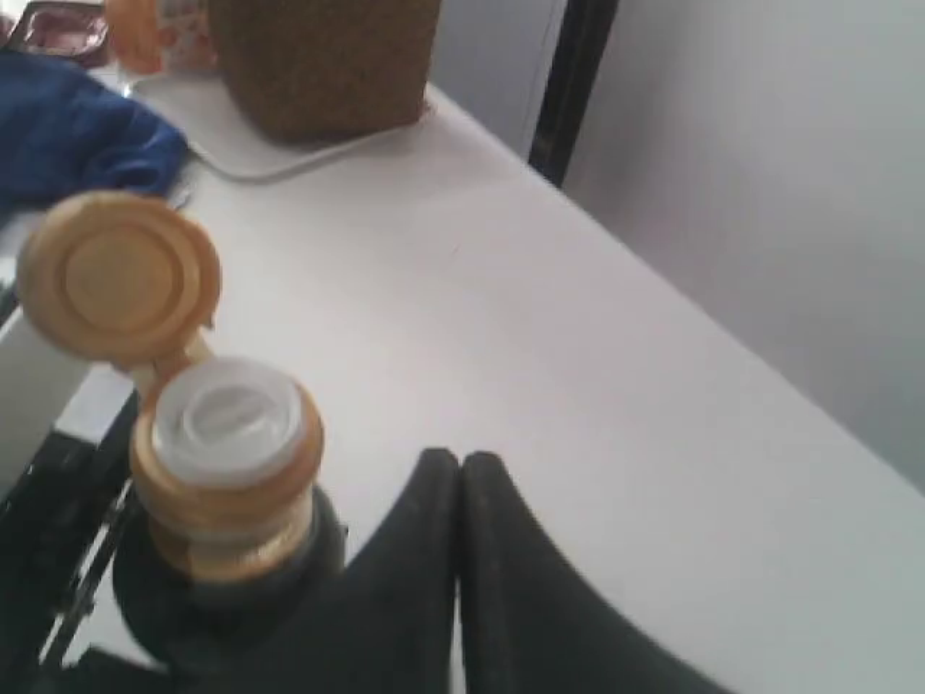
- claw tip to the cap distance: 9 centimeters.
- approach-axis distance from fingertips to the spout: 4 centimeters.
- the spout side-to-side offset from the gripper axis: Left 5 centimeters.
